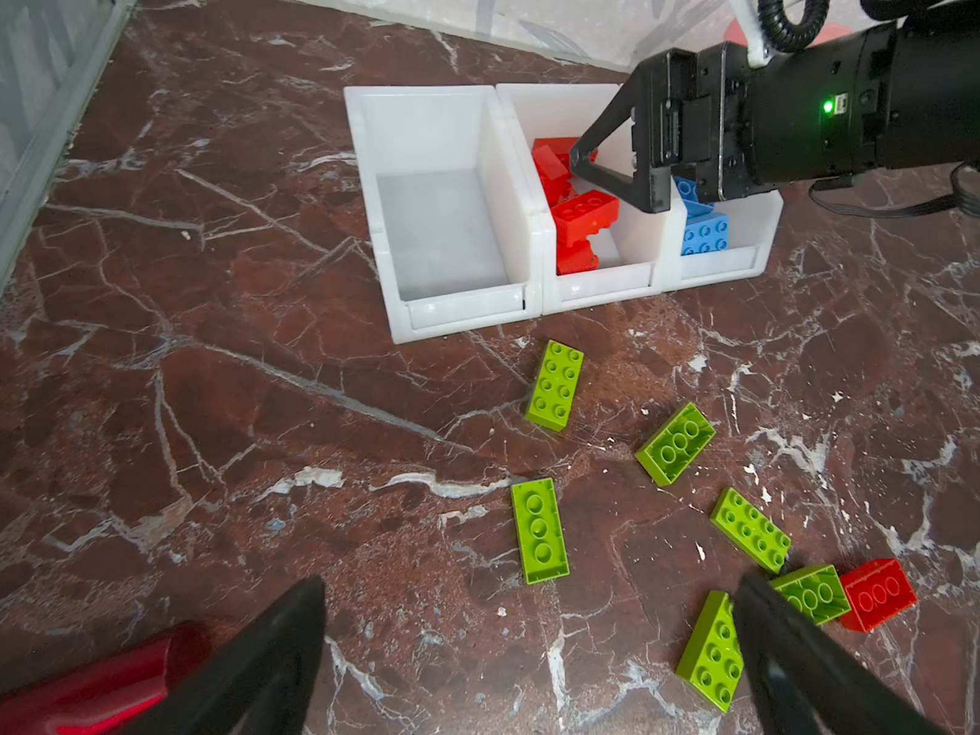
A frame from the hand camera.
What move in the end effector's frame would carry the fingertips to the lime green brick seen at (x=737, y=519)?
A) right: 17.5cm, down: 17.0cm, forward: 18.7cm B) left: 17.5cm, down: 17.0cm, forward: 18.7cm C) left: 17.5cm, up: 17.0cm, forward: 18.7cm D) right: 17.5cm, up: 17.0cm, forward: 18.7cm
A
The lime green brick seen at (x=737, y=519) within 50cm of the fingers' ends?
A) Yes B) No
A
